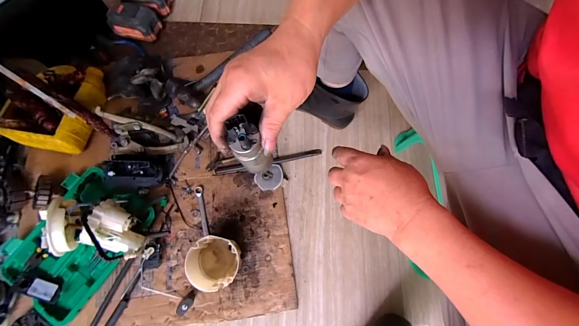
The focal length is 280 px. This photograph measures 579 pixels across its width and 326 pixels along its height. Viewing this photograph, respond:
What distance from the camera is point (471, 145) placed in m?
0.329

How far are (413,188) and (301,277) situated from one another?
18.02 inches

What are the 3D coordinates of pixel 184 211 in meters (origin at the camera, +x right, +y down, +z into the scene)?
(-0.254, 0.117, 0.689)

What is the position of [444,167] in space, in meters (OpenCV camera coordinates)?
(0.199, 0.006, 0.365)

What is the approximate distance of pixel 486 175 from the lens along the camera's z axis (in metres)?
0.317

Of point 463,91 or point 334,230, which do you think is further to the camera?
point 334,230

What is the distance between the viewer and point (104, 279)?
2.082 ft

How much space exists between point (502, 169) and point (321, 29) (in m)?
0.246

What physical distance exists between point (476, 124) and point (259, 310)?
55.3 cm

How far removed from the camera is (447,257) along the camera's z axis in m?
0.240

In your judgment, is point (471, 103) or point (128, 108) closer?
point (471, 103)

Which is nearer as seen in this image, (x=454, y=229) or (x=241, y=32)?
(x=454, y=229)

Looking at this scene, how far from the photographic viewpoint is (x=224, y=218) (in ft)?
2.256

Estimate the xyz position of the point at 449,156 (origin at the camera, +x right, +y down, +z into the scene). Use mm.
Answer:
(198, -8, 352)

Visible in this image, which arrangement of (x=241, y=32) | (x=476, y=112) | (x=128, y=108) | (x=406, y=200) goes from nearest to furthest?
1. (x=406, y=200)
2. (x=476, y=112)
3. (x=128, y=108)
4. (x=241, y=32)

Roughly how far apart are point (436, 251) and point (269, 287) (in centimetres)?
47.7

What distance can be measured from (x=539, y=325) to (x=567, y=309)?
2.5 cm

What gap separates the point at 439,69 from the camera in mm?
354

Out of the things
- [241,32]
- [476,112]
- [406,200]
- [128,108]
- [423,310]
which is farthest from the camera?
[241,32]

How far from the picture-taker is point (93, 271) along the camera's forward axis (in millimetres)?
642

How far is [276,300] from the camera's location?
2.070ft

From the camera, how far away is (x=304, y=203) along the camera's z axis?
707mm

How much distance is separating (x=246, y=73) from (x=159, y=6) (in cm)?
78.4
